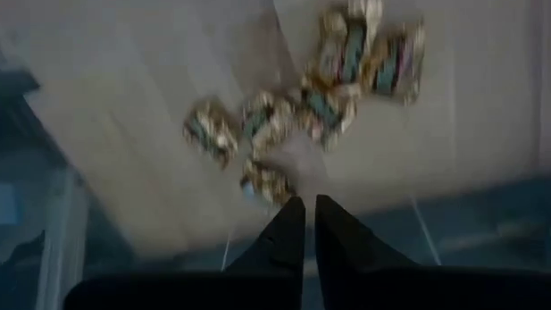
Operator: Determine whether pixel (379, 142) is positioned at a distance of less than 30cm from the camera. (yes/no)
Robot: Yes.
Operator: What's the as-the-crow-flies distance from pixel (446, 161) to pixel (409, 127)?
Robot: 38mm or so.
